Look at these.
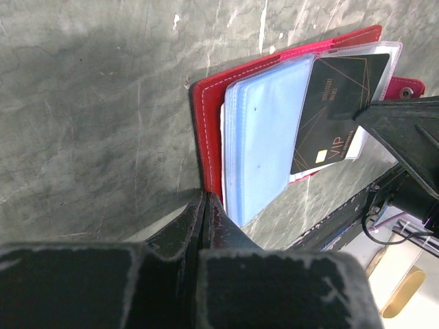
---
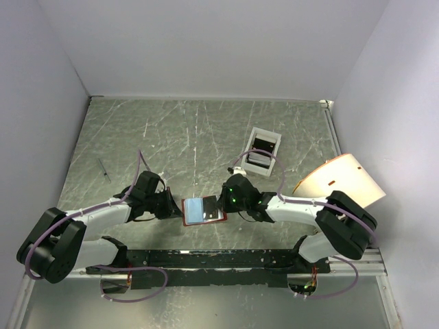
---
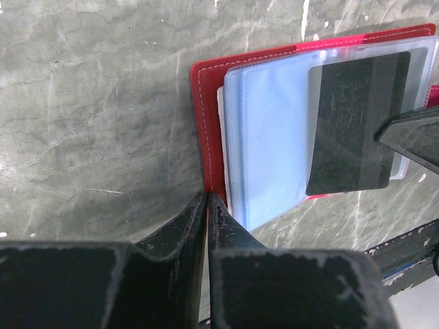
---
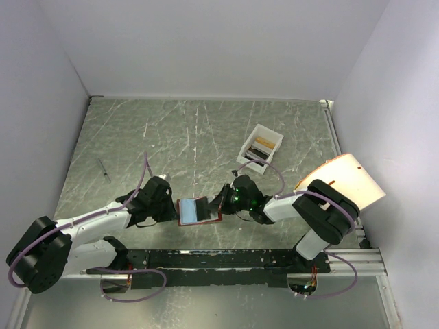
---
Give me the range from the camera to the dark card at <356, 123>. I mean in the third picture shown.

The depth is 15.6 centimetres.

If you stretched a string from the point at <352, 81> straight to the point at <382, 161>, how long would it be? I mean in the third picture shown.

About 5.7 centimetres apart.

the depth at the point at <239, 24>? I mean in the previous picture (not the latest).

About 12.0 centimetres.

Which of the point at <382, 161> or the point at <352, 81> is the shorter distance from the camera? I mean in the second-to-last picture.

Looks like the point at <352, 81>.

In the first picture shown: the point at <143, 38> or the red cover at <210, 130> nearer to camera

The point at <143, 38> is in front.

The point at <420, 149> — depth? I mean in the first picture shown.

I'd estimate 17.9 centimetres.

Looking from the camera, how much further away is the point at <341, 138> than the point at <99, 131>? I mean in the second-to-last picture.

by 4.6 centimetres

